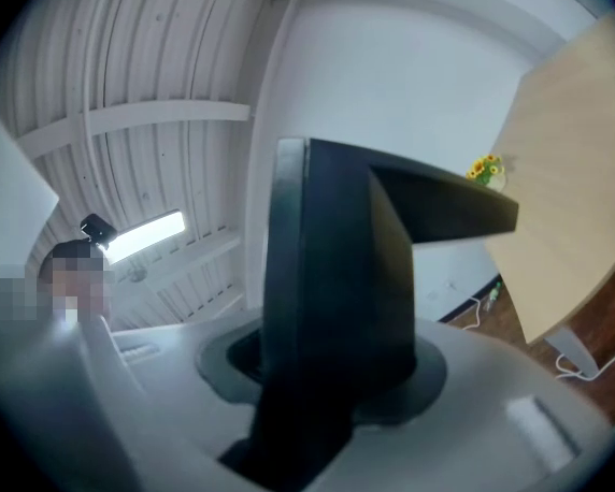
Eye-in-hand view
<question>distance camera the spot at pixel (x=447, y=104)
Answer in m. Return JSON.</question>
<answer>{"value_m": 0.51}</answer>
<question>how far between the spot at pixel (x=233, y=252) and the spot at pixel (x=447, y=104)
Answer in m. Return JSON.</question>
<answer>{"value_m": 3.09}</answer>
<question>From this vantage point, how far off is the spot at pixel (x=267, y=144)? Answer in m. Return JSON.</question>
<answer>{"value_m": 1.37}</answer>
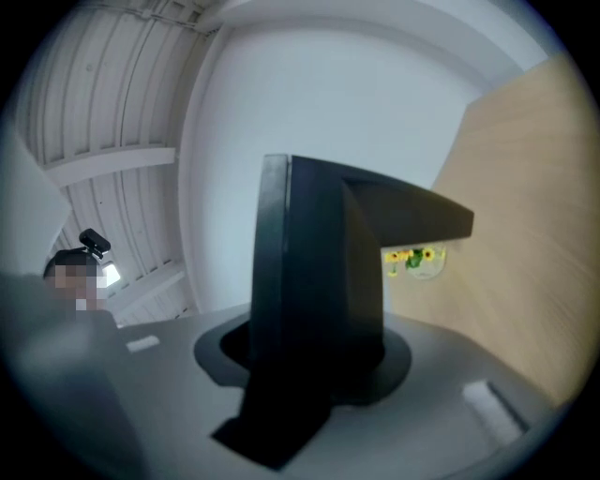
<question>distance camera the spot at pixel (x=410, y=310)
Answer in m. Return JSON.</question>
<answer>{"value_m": 0.34}</answer>
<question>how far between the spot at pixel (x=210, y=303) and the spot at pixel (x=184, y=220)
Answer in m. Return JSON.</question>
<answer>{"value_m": 1.53}</answer>
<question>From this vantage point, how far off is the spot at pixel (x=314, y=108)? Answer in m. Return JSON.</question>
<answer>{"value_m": 0.56}</answer>
